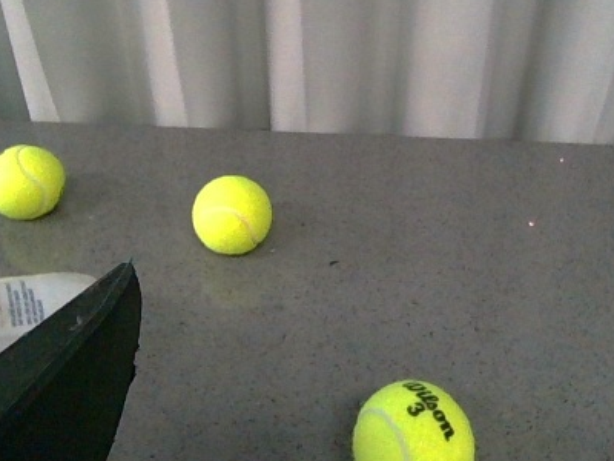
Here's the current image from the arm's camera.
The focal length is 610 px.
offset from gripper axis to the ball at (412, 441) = 3.1 centimetres to the right and 22.1 centimetres down
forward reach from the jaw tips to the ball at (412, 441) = 12.1 centimetres
